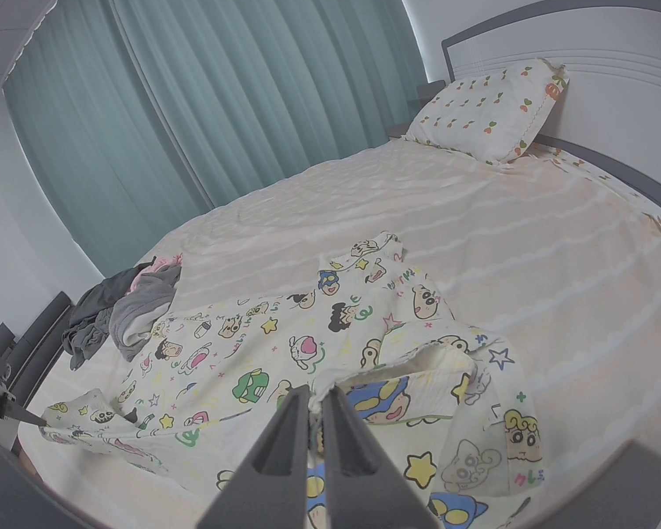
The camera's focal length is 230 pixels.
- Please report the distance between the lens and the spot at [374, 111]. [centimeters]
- 131.9 cm.
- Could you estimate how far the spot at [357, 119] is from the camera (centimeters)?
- 132.0 cm.
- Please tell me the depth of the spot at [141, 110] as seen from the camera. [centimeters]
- 106.0 cm.
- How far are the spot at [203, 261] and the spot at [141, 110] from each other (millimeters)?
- 1437 mm.
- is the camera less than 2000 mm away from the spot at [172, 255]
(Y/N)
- Y.
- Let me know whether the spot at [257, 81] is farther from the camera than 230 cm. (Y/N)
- N.
